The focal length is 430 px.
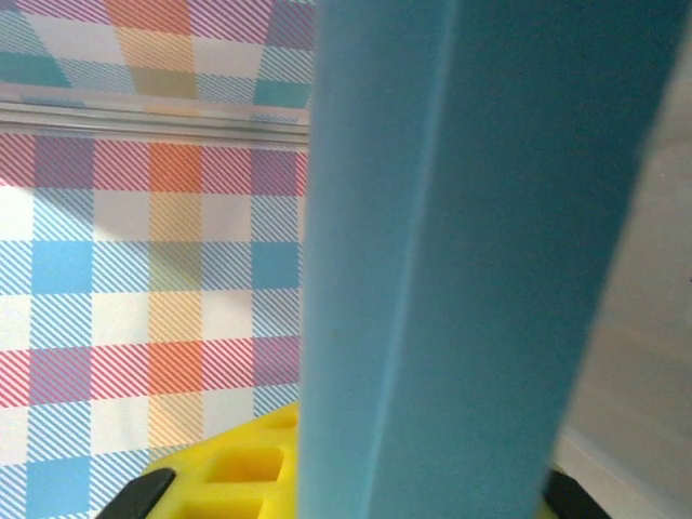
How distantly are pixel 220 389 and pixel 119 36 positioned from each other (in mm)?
554

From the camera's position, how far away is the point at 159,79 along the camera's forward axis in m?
0.610

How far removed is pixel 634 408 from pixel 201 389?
0.627m

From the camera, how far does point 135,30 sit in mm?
499

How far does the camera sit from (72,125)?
0.694m

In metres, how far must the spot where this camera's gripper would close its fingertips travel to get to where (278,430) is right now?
0.022

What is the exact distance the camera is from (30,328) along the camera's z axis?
67.3 centimetres

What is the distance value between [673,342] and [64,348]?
0.813 m

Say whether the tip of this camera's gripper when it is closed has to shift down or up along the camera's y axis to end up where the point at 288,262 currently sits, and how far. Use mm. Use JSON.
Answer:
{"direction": "up", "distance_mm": 33}

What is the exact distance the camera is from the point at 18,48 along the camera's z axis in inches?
20.64

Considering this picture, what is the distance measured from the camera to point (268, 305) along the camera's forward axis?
30.61 inches

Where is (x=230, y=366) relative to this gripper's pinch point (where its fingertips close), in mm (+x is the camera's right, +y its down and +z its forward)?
(-197, 151, 659)

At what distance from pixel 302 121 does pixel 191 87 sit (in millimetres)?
208

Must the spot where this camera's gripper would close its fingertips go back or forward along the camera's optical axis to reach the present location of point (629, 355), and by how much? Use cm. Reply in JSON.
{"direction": "forward", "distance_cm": 33.2}

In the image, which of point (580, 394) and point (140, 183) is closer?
point (580, 394)

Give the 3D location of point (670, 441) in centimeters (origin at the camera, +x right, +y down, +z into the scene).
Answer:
(30.4, 16.6, 38.8)

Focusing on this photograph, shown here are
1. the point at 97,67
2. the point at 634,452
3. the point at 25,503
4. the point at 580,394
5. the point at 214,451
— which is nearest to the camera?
the point at 214,451

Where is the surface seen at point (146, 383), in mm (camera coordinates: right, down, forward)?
(-329, 207, 714)

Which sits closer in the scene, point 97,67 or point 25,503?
point 97,67

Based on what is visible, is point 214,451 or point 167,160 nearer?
point 214,451

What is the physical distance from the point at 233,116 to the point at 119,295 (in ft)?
1.195

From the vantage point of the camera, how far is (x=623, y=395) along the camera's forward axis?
43.2 centimetres

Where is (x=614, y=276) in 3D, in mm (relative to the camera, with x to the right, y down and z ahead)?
(283, 16, 436)

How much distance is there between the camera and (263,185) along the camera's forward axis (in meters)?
0.792

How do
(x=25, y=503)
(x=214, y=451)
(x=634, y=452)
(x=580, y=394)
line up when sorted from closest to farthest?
(x=214, y=451) → (x=634, y=452) → (x=580, y=394) → (x=25, y=503)

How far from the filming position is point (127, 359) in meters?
0.708

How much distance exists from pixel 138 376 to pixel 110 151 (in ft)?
1.265
